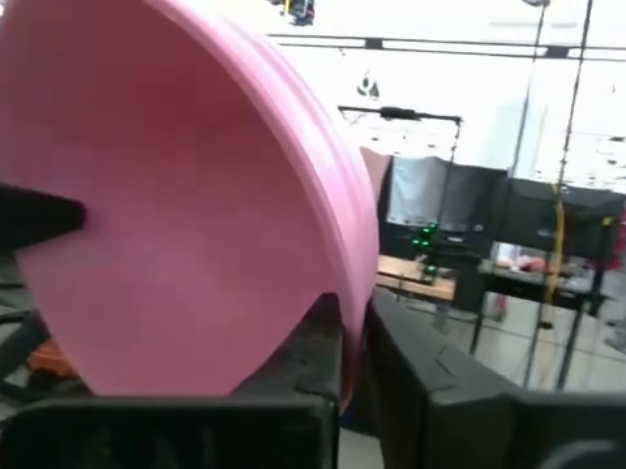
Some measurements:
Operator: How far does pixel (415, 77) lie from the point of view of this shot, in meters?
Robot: It's about 3.632 m away.
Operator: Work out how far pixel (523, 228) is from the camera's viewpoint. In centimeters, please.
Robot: The camera is 232.8 cm from pixel (523, 228).
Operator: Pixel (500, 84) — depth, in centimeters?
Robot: It's 349.6 cm away.
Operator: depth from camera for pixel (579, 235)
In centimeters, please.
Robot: The camera is 214.5 cm from pixel (579, 235).
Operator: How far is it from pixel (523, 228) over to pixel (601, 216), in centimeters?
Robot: About 36.4 cm apart.
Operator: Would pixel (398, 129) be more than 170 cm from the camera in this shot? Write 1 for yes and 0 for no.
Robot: 1
